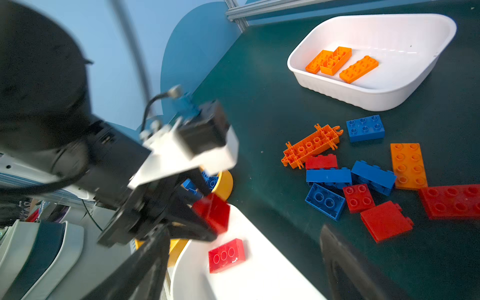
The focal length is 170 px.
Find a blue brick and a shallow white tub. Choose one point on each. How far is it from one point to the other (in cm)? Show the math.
Blue brick: at (365, 128), depth ~ 28.1 cm
Shallow white tub: at (405, 41), depth ~ 31.6 cm
Offset across the image ~ 18.6 cm
Depth offset = 31.6 - 28.1 = 3.5 cm
Distance = sqrt(offset across the image**2 + depth offset**2) = sqrt(18.6**2 + 3.5**2) = 18.9 cm
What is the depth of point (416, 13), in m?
0.363
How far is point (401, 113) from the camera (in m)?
0.281
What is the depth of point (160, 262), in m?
0.085
